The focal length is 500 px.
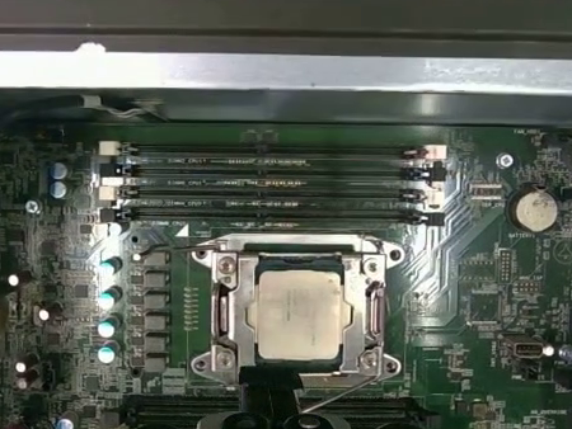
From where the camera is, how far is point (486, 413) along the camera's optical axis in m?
0.27

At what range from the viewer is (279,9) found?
93 mm

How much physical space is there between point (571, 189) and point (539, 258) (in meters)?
0.04

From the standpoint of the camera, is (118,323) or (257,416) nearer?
(257,416)

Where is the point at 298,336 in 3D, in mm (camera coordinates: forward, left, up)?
(246, -5, -59)

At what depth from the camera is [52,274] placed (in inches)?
9.45

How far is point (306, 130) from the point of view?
0.24 meters

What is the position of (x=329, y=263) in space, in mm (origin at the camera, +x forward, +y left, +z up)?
(246, -21, -23)

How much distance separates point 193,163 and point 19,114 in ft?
0.26

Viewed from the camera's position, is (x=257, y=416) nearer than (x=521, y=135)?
Yes

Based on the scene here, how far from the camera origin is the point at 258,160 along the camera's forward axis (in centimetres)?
24.3

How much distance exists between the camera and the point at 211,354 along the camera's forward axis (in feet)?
0.81

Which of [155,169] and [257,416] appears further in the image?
[155,169]

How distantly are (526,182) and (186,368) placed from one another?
192 mm

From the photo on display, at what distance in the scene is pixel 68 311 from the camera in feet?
0.80

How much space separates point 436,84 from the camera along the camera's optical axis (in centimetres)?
9.8

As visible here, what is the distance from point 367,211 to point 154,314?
4.55 inches
